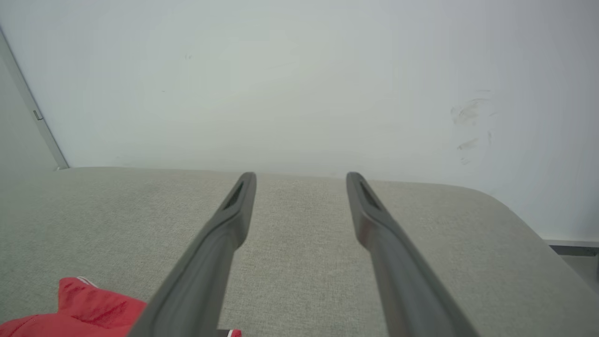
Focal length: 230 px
Can you tell if the garment located at (89,308) is more than 9 cm away from the camera? (yes/no)
Yes.
Can you tell how far the point at (339,128) is from the camera (centimetres)?
63.5 cm.
What's the z-distance of the point at (298,264) from the camera (centimetres)?
28.4 cm.
Quick check: how far is the point at (345,110) from the garment located at (89,308) (centimetres)?
59.4 cm.
Could you work out the distance between the point at (298,264) and the point at (350,36) (centimetres)?
51.0 cm.
